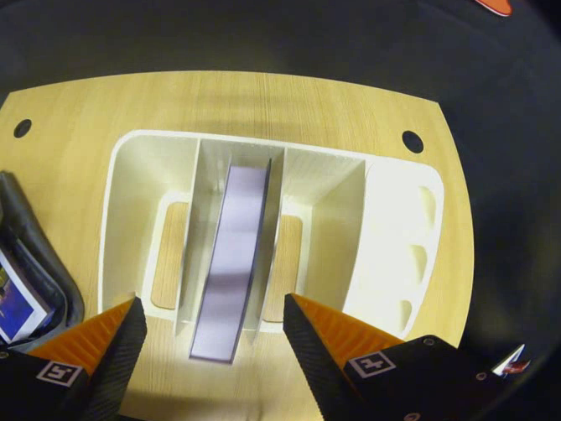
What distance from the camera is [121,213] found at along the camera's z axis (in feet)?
0.82

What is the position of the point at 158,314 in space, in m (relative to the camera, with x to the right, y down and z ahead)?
(-0.169, 0.180, 0.342)

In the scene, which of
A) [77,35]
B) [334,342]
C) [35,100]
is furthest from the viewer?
[35,100]

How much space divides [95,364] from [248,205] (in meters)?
0.13

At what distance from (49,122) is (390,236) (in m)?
0.65

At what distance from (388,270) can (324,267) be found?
97mm

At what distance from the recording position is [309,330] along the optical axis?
0.375ft

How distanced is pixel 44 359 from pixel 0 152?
0.66 m

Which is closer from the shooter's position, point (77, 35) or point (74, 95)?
point (77, 35)

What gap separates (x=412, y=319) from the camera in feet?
0.81

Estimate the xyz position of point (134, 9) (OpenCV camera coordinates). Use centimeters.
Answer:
(-17.4, -32.1, 23.3)

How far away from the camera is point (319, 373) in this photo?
92mm

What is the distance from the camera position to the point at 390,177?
25.9 centimetres

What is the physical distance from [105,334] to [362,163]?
26.4cm

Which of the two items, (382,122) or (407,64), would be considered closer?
(407,64)

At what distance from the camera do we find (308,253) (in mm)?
408

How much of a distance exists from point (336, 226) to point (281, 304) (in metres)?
0.16

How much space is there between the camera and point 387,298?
252mm

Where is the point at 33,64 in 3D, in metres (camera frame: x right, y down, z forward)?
(-0.474, -0.350, 0.294)

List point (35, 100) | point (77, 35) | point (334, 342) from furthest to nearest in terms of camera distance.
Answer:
point (35, 100) > point (77, 35) > point (334, 342)

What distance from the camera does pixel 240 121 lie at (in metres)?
0.45

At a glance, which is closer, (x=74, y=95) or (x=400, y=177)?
(x=400, y=177)

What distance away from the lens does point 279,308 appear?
382 mm
